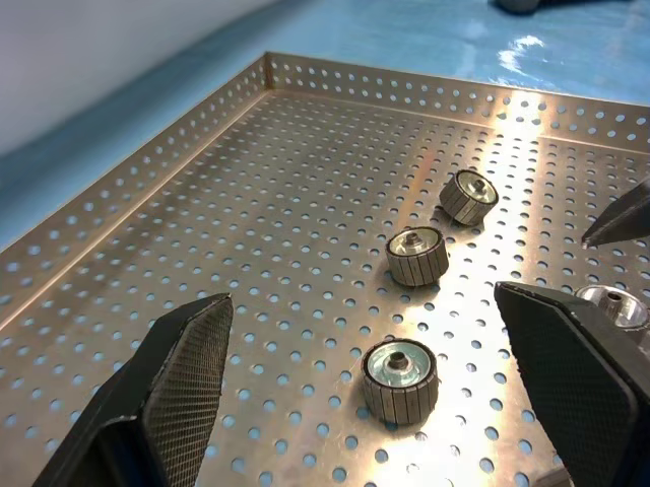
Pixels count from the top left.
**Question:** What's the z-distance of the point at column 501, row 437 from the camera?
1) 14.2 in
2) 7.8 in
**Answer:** 2

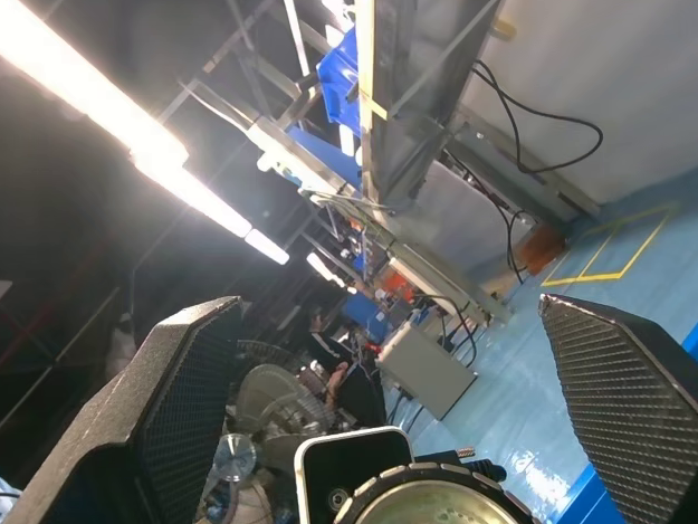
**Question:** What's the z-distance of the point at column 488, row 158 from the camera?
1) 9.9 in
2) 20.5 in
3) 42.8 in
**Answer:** 3

